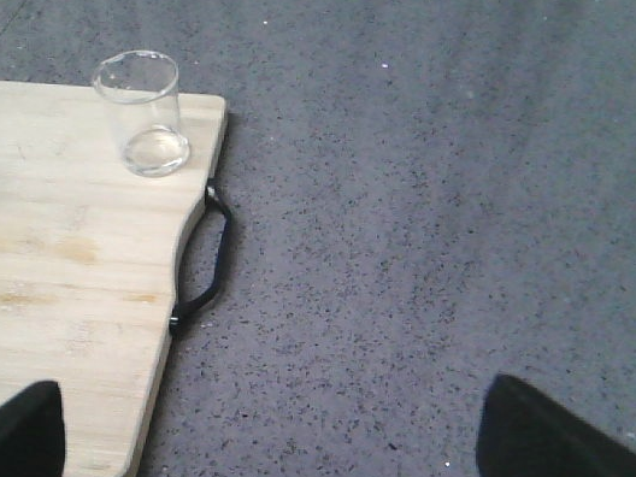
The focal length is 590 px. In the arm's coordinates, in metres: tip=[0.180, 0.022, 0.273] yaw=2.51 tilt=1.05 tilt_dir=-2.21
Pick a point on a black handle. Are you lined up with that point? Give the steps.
Black handle: pixel (202, 261)
Going straight down, the gripper lands: below the picture
Error right in the picture: about -0.043 m
Error up in the picture: about 0.174 m
Picture right, in the arm's axes = (cos(yaw), sin(yaw)) = (cos(2.51), sin(2.51)) = (-0.807, 0.590)
Picture up, in the arm's axes = (-sin(yaw), cos(yaw)) = (-0.590, -0.807)
Move = error right * picture right + error up * picture up = -0.043 * (-0.807, 0.590) + 0.174 * (-0.590, -0.807) = (-0.068, -0.166) m
Goal = tip + move = (0.180, 0.022) + (-0.068, -0.166) = (0.112, -0.144) m
Distance to move = sqrt((-0.068)^2 + (-0.166)^2) = 0.179 m
Lined up (within 0.02 m)? 0.179 >= 0.02, so no
